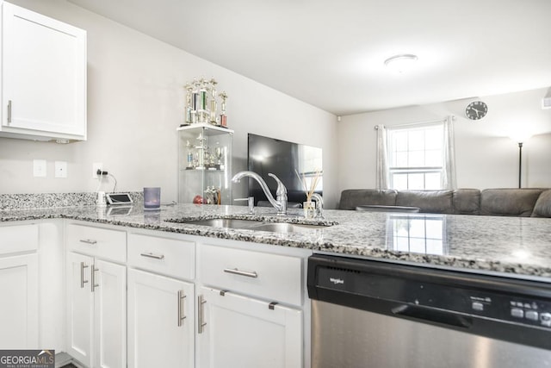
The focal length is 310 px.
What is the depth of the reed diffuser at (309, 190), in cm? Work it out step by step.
Endpoints: (305, 173), (306, 218)
Physical span ≈ 25.0 cm
Span in the image = √((306 − 305)² + (218 − 173)²) = 45 px
Distance from the camera = focal length × physical span / span in the image = 310 × 25.0 / 45 = 172.2 cm
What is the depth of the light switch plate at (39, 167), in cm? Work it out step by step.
Endpoints: (39, 159), (39, 177)
Physical span ≈ 11.9 cm
Span in the image = 177 − 159 = 18 px
Distance from the camera = focal length × physical span / span in the image = 310 × 11.9 / 18 = 204.9 cm
